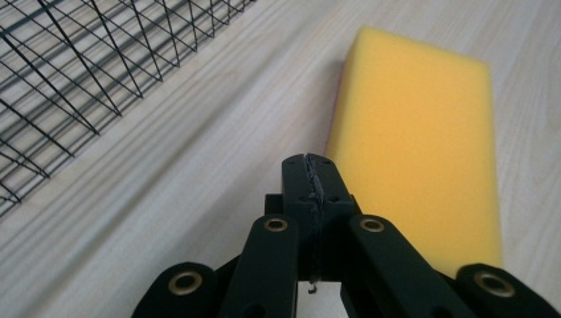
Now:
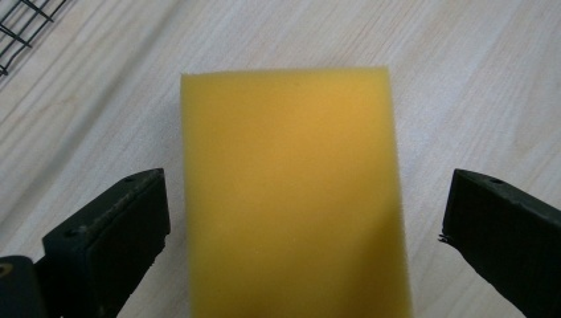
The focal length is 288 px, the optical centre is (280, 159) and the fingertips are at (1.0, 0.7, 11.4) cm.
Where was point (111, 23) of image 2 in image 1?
[261, 30]
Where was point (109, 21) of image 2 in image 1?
[260, 29]
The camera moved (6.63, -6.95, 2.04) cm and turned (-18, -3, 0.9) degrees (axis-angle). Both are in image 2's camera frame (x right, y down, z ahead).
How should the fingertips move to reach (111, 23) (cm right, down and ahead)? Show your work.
Same point in image 1: (261, 30)
Lens distortion: small
Corrected for the turn = (261, 30) rotated by (18, 3, -0.9) degrees = (270, -101)
Parallax in x = 270 - 111 = 159 px
Pixels from centre = 270 - 280 = -10 px
Depth = (focal length · move right - pixels from centre · move ahead) / parallax = (288 · 6.63 - (-10) · 2.04) / 159 = (1909.44 - (-20.4)) / 159 = 1929.84 / 159 = 12.1 cm
Right of the camera = (x - centre x) · depth / focal length = (111 - 280) · 12.1 / 288 = -7.1 cm
Down from the camera = (y - centre y) · depth / focal length = (23 - 159) · 12.1 / 288 = -5.7 cm
Offset = (right, down, depth) - fingertips = (-7.1, -5.7, 12.1) - (1.0, 0.7, 11.4) = (-8.1, -6.4, 0.7) cm
Would closing now pinch that exact spot? no
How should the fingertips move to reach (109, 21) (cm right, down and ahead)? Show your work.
Same point in image 1: (260, 29)
Lens distortion: small
Corrected for the turn = (260, 29) rotated by (18, 3, -0.9) degrees = (269, -102)
Parallax in x = 269 - 109 = 160 px
Pixels from centre = 269 - 280 = -11 px
Depth = (focal length · move right - pixels from centre · move ahead) / parallax = (288 · 6.63 - (-11) · 2.04) / 160 = (1909.44 - (-22.44)) / 160 = 1931.88 / 160 = 12.1 cm
Right of the camera = (x - centre x) · depth / focal length = (109 - 280) · 12.1 / 288 = -7.2 cm
Down from the camera = (y - centre y) · depth / focal length = (21 - 159) · 12.1 / 288 = -5.8 cm
Offset = (right, down, depth) - fingertips = (-7.2, -5.8, 12.1) - (1.0, 0.7, 11.4) = (-8.2, -6.5, 0.7) cm
Would closing now pinch that exact spot? no
